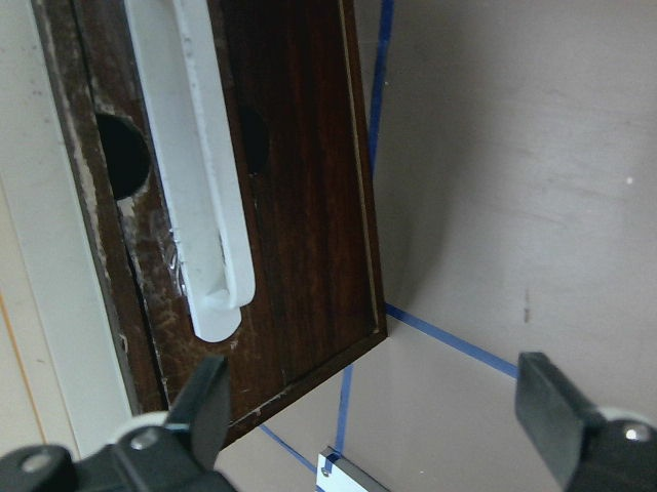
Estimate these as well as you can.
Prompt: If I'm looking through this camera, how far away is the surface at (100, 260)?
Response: Around 217 mm

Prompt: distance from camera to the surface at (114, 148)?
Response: Around 220 mm

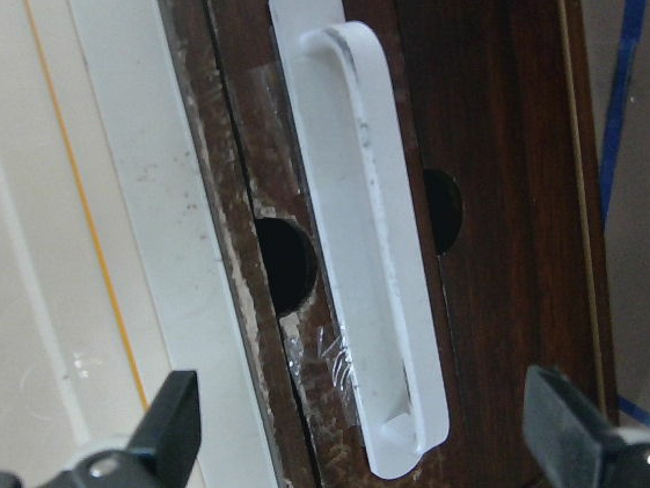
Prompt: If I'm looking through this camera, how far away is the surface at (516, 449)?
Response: Around 278 mm

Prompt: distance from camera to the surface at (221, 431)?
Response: Around 205 mm

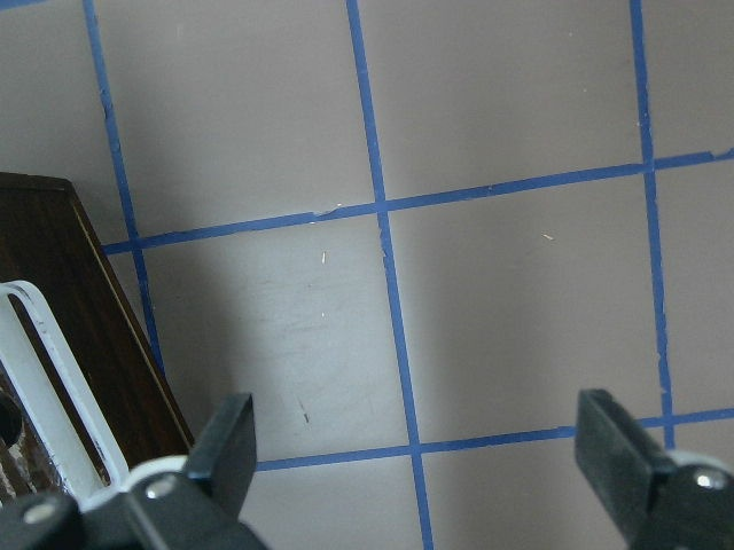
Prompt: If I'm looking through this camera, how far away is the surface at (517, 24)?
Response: Around 457 mm

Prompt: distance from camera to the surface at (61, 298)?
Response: Around 429 mm

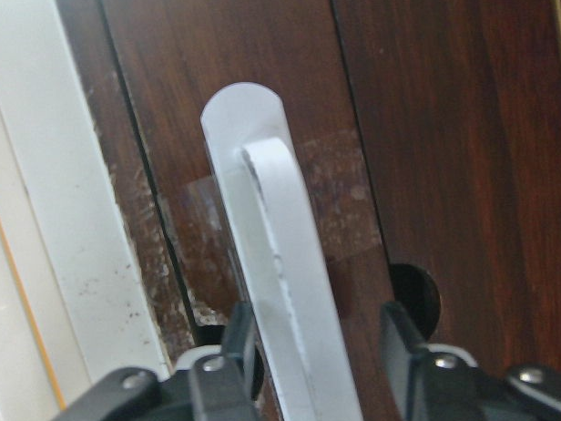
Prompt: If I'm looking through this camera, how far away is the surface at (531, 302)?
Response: Around 186 mm

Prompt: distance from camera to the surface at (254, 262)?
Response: Around 152 mm

